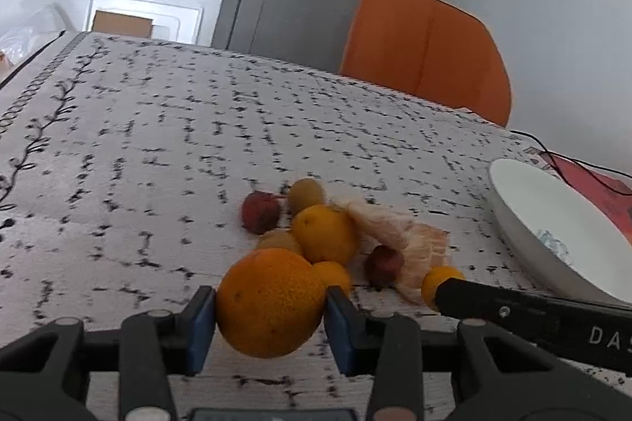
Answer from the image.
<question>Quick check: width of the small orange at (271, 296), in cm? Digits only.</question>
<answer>3.8</answer>
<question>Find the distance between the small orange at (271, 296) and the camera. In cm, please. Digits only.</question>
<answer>13.0</answer>
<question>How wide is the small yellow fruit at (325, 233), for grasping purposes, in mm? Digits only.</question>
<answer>35</answer>
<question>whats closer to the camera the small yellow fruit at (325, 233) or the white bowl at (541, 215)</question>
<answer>small yellow fruit</answer>
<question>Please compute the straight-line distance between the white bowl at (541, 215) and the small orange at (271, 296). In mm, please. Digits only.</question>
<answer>369</answer>
